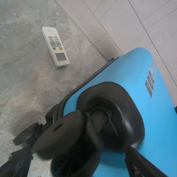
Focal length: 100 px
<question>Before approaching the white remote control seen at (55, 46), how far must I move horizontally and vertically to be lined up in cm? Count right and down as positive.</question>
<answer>-7.5, -6.9</answer>
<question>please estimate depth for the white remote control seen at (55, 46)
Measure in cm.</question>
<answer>33.4</answer>
